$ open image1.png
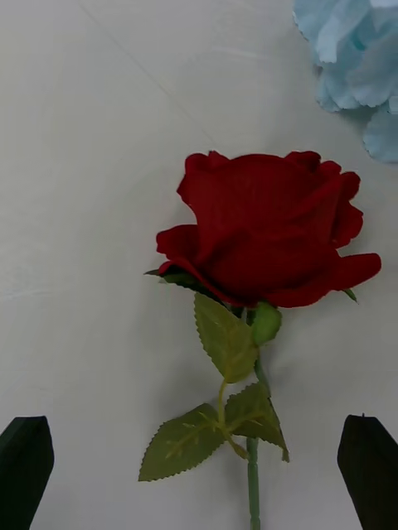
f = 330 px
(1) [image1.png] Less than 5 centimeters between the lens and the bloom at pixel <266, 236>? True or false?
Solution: false
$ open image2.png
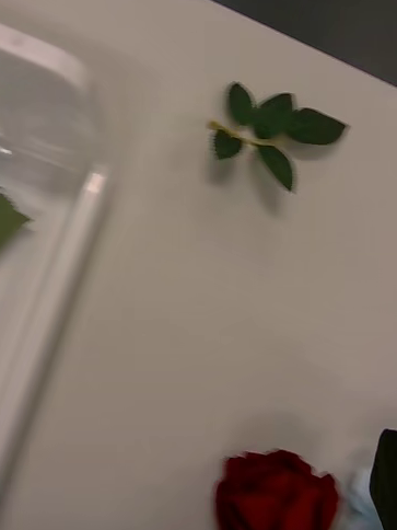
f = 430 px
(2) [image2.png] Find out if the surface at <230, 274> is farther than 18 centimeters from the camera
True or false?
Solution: true
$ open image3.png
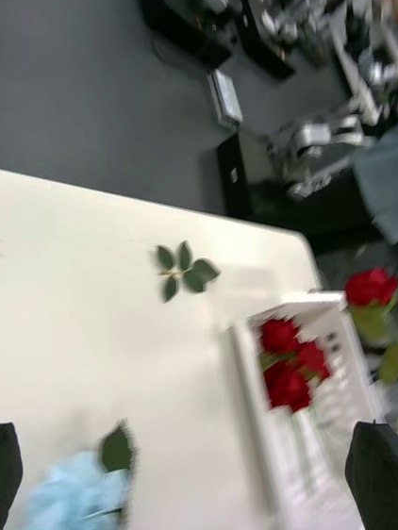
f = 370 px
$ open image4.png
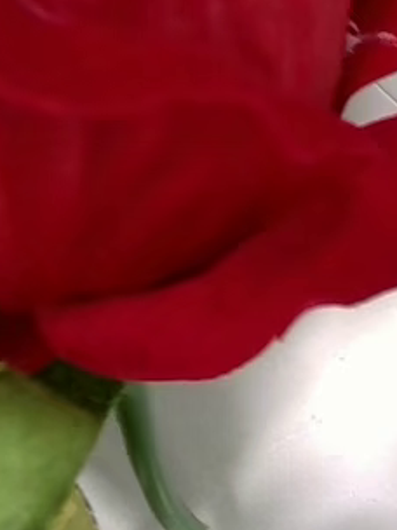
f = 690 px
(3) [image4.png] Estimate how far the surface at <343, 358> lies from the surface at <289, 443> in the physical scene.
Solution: 1.7 centimeters
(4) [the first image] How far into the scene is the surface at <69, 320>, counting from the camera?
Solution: 17.6 centimeters
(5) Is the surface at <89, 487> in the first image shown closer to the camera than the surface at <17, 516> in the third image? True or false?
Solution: true
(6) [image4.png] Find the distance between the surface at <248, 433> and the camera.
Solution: 11.7 centimeters
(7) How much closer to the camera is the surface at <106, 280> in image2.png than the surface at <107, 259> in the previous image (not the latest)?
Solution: 20.2 centimeters
